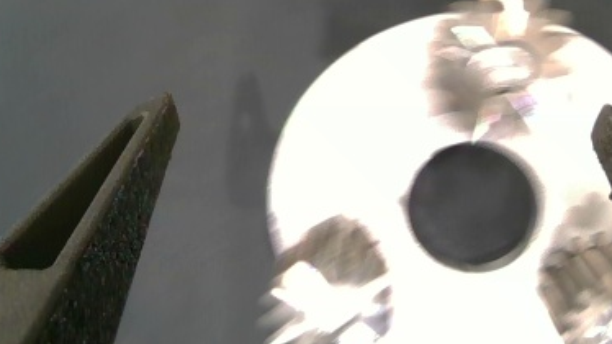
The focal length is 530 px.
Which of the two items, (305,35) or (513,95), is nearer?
(513,95)

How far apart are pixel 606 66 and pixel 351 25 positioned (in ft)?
0.286

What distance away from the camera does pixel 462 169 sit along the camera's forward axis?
0.191 metres

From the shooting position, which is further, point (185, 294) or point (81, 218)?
point (185, 294)

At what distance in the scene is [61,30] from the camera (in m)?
0.197

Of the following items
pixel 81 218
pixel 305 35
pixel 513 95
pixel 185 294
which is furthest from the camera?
pixel 185 294

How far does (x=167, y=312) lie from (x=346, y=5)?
143mm

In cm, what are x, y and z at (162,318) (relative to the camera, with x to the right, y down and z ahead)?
(-5.9, 6.0, 22.9)

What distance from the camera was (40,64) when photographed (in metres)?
0.203

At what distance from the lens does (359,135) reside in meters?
0.186

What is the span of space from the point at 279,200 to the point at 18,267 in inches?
4.75

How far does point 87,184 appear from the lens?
9.5 centimetres

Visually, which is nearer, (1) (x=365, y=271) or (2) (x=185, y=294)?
(1) (x=365, y=271)

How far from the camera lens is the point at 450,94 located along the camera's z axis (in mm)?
169

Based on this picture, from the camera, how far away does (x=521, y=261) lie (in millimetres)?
193

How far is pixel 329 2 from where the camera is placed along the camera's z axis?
7.10 inches

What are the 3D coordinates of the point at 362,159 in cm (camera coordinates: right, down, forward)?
(2.0, -0.5, 18.8)

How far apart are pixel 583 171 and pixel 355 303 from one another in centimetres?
9.2

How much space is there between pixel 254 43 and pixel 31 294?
0.131 metres

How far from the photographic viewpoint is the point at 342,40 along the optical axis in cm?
18.4

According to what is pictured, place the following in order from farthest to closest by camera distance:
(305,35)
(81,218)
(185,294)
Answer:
(185,294) → (305,35) → (81,218)

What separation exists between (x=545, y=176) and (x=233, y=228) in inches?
4.66

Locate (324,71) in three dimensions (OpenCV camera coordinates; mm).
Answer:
(7, -36, 188)
